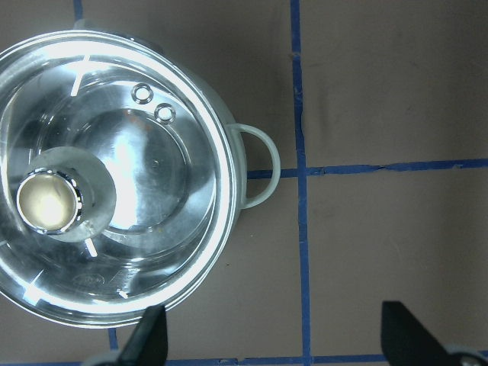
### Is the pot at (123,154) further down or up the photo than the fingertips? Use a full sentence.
In the photo, the pot at (123,154) appears further up.

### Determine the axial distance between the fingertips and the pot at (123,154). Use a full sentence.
The axial distance from the jaws to the pot at (123,154) is 212 mm.

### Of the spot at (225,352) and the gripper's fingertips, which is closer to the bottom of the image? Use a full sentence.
The spot at (225,352) is nearer the bottom of the image than the gripper's fingertips.

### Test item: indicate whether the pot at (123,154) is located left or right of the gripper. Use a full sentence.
Compared with the jaws, the pot at (123,154) is off to the left.

